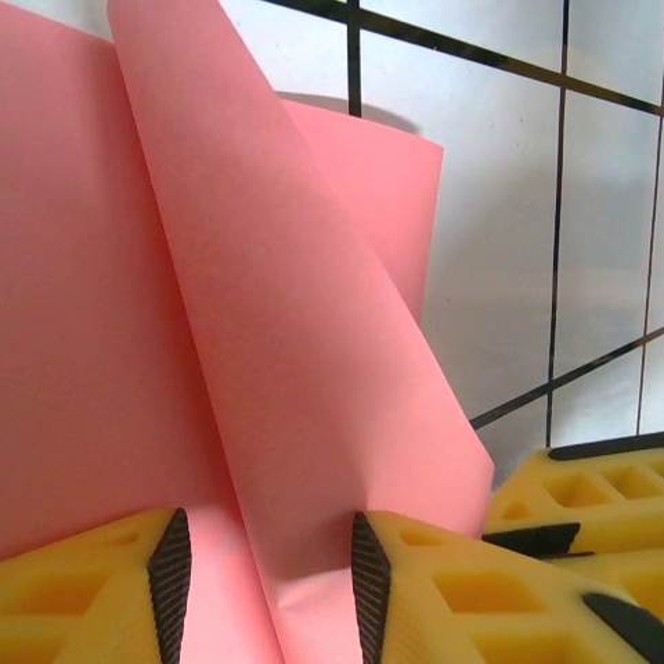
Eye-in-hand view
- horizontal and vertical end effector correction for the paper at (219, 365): left by 0.01 m / up by 0.03 m
